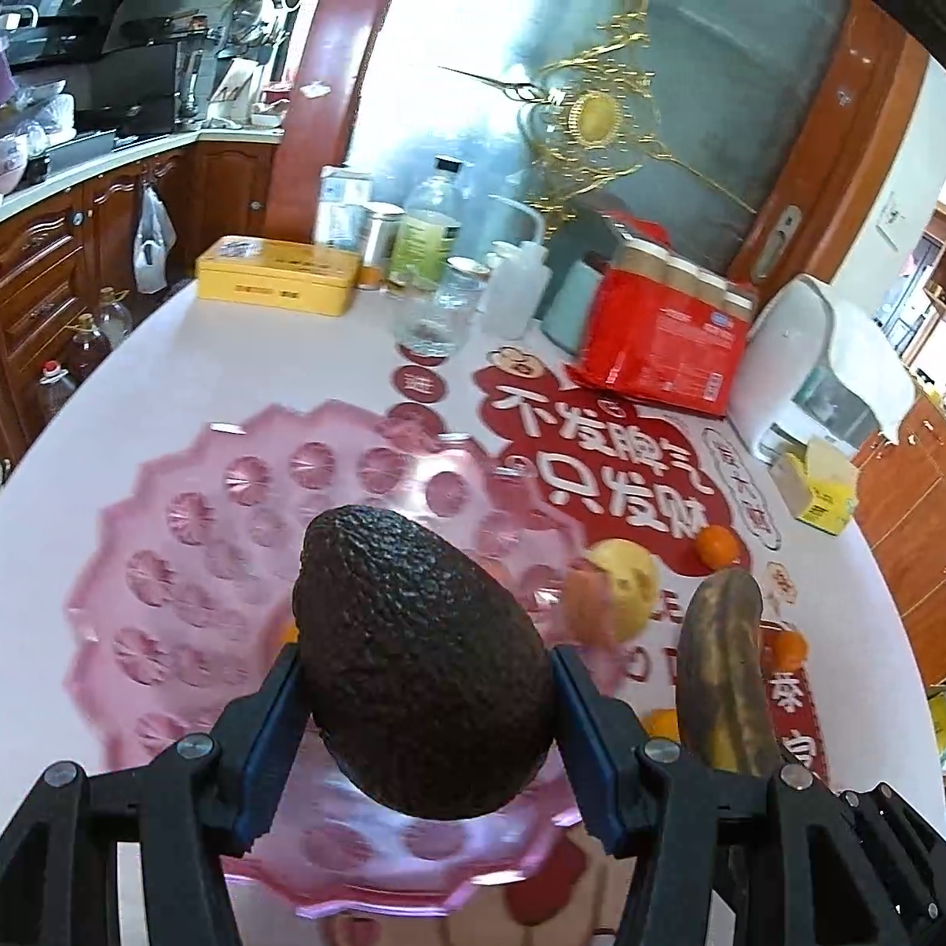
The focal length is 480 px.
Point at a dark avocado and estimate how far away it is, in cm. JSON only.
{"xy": [427, 672], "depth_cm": 8.6}
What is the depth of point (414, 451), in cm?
30.6
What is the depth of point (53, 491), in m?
0.273
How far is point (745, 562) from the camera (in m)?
0.437
